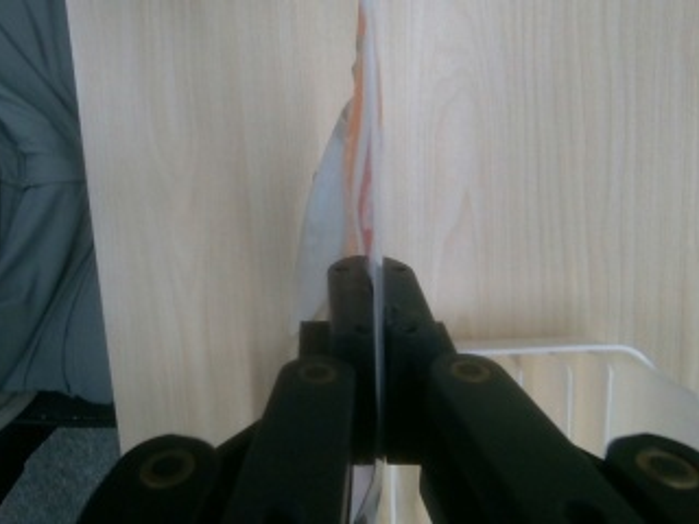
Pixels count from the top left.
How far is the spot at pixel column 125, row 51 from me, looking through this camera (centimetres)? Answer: Approximately 30.3 cm.
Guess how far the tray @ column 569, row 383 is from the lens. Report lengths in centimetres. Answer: Its depth is about 31.3 cm.
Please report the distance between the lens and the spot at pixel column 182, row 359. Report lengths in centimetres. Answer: Somewhere near 33.5 cm.
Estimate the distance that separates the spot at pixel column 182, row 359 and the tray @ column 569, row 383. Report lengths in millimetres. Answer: roughly 262 mm
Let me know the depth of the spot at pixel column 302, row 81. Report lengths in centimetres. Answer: About 31.7 cm from the camera.
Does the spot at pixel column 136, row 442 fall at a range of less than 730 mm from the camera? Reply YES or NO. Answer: YES.
